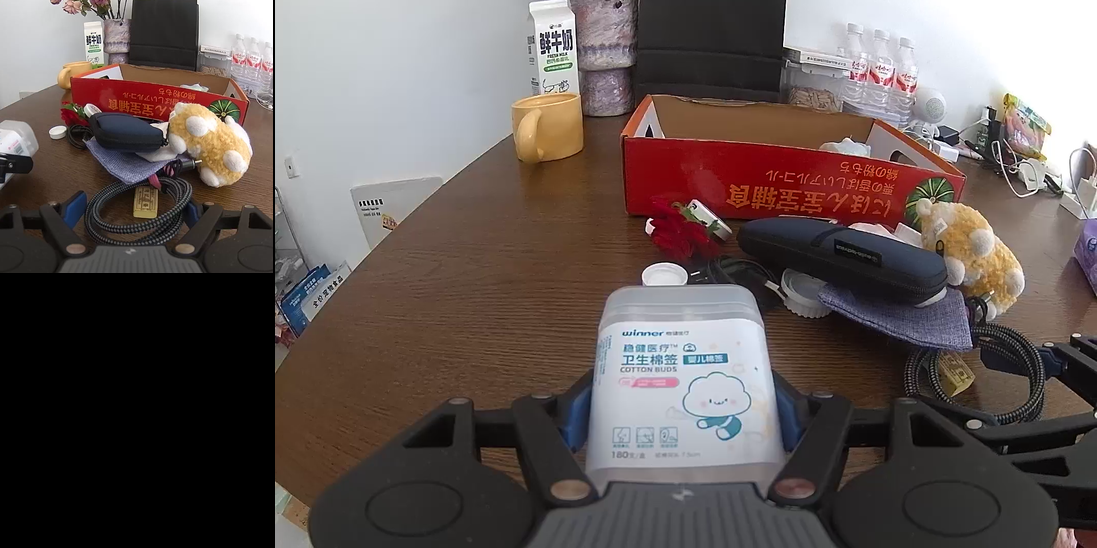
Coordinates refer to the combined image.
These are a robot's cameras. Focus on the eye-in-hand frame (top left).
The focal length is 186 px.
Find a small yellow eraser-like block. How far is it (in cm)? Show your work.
Location: (145, 202)
Opposite edges: (133, 201), (158, 203)
Size in pixels = sqrt((158 - 133)**2 + (203 - 201)**2) = 25 px
Actual size ~ 2.2 cm
Distance from the camera = focal length * actual size / size in pixels = 186 * 2.2 / 25 = 16.4 cm
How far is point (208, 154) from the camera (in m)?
0.172
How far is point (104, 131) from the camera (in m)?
0.168
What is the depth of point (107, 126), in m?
0.173
